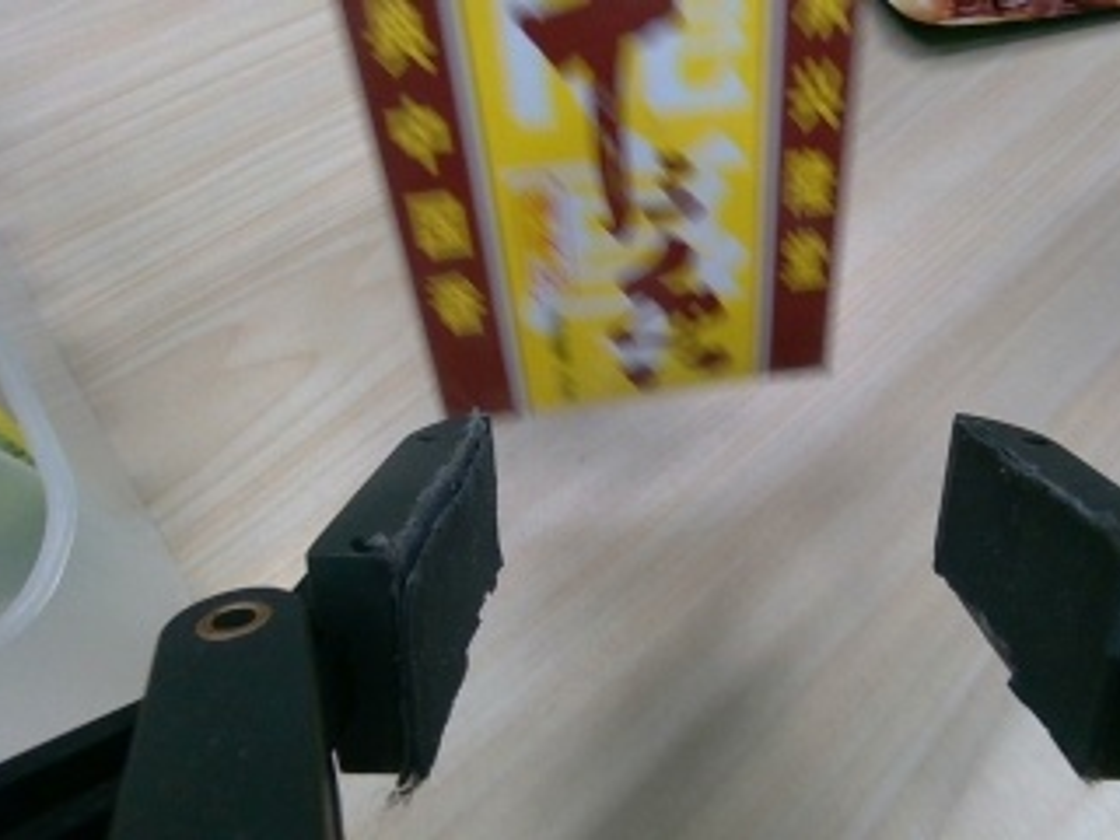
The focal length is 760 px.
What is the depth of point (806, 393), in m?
0.174
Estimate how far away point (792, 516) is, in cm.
15.8
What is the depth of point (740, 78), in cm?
10.8
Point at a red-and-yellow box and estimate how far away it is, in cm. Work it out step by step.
Pixel: (610, 131)
Edge pixels: (393, 206), (838, 206)
Span in the image = 838 - 393 = 445 px
Actual span ≈ 6.8 cm
Distance = focal length · actual span / span in the image = 760 · 6.8 / 445 = 11.6 cm
